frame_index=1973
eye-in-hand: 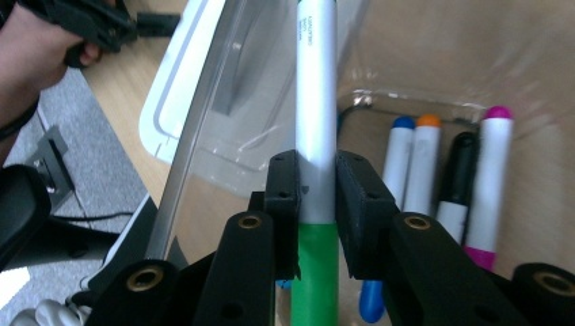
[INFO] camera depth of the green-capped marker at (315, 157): 97 mm
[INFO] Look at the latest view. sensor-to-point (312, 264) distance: 92 mm
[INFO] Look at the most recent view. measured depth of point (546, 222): 180 mm
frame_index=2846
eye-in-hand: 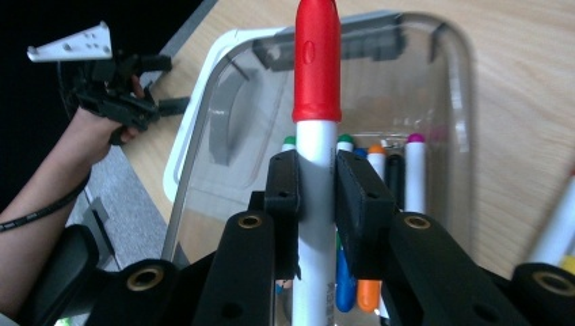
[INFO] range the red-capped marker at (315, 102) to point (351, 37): 105 mm
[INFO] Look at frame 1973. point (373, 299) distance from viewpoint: 187 mm
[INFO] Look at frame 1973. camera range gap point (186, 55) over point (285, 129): 51 mm
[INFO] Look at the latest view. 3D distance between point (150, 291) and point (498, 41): 320 mm
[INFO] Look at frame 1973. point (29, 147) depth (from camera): 1327 mm
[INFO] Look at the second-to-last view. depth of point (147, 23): 274 mm
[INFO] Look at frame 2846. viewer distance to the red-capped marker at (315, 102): 95 mm
